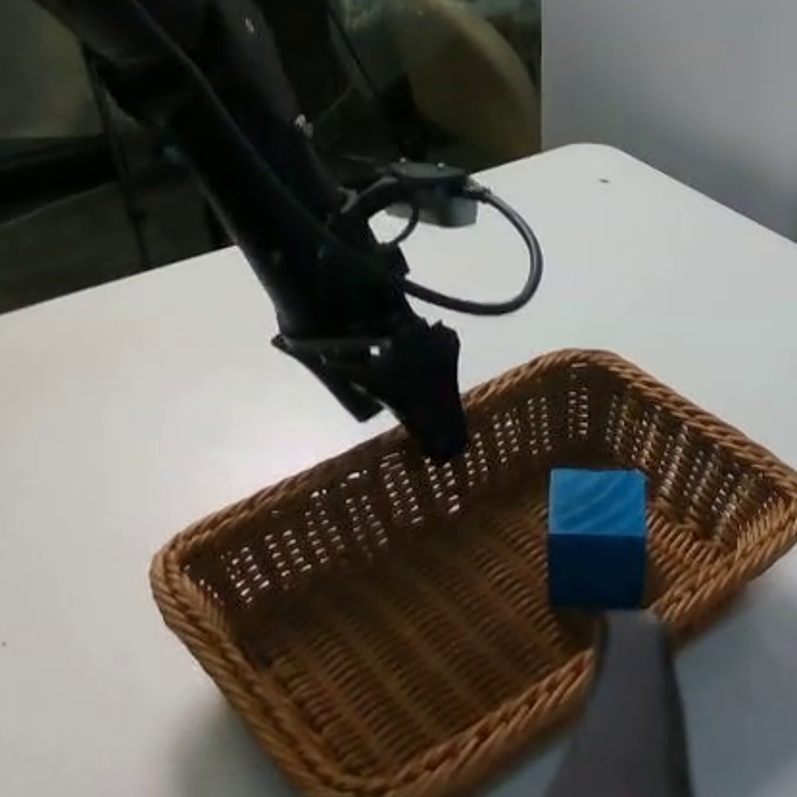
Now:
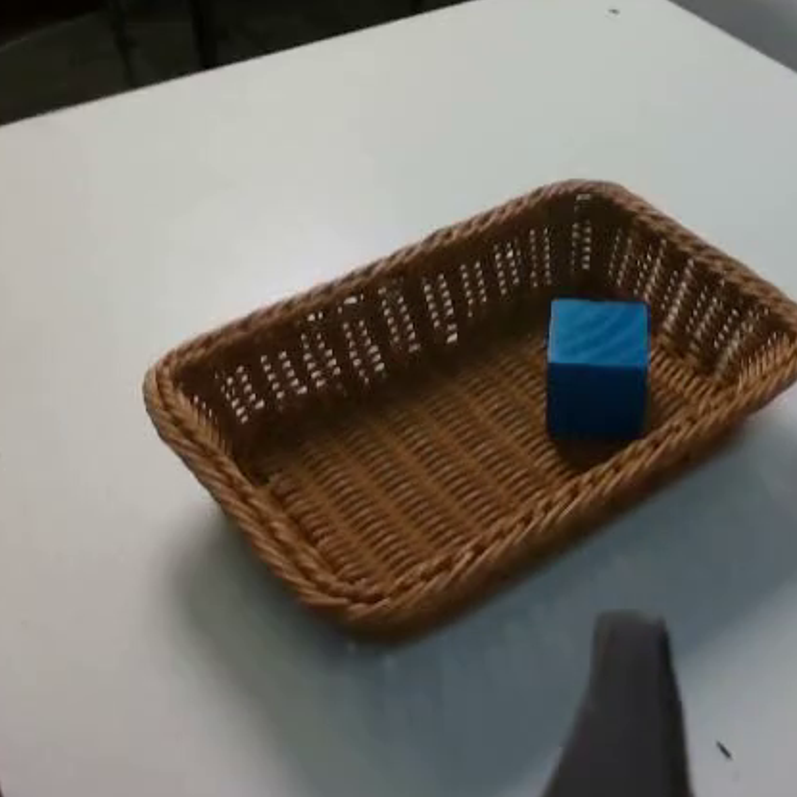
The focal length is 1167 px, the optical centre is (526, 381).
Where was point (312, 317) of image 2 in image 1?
[315, 494]
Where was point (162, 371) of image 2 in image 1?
[168, 556]
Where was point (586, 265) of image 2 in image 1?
[584, 431]
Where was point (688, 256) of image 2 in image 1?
[682, 421]
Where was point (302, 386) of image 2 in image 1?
[306, 564]
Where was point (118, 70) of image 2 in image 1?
[129, 241]
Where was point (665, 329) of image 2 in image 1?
[663, 493]
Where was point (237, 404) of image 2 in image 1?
[242, 585]
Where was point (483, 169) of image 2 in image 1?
[481, 339]
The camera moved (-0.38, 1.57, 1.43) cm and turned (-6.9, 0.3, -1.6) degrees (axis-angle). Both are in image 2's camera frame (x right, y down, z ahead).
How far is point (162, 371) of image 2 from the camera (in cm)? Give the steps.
Match in image 1: (168, 556)
Lens distortion: small
With the camera's turn undone = (168, 556) rotated by (6.9, -0.3, 1.6) degrees = (162, 404)
Disparity in y = 404 - 371 = 33 px
Pixels from centre = 404 - 381 = 23 px
Depth = (focal length * move down - pixels from centre * move ahead) / disparity = (1167 * 1.57 - 23 * 1.43) / 33 = (1832.19 - 32.89) / 33 = 1799.3 / 33 = 54.5 cm
